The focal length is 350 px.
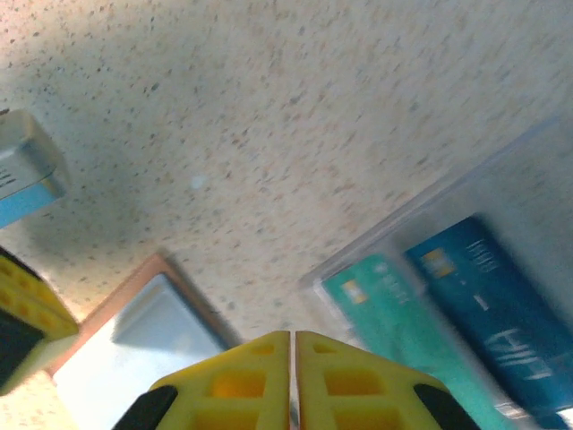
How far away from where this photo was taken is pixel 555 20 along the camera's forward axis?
0.166 meters

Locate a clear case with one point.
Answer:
[501,169]

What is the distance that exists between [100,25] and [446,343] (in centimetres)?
25.7

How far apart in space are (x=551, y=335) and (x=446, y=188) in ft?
0.258

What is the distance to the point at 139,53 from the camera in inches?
8.27

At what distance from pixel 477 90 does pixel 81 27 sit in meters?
0.235

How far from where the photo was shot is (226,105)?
198mm

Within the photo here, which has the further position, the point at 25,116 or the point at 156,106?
the point at 156,106

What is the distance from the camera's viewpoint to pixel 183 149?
0.203 meters

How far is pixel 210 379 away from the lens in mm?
68

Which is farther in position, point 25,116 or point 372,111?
point 372,111

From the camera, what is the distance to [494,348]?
0.131m

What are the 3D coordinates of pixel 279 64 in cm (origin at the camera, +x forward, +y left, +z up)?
(19.2, 0.4, 8.5)

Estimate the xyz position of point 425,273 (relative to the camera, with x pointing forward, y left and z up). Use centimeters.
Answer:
(14.0, -5.5, -2.2)

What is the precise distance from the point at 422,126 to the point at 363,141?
3.0 centimetres

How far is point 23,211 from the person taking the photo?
12.4 centimetres

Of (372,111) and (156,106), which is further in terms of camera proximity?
(156,106)

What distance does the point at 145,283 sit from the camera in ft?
0.655
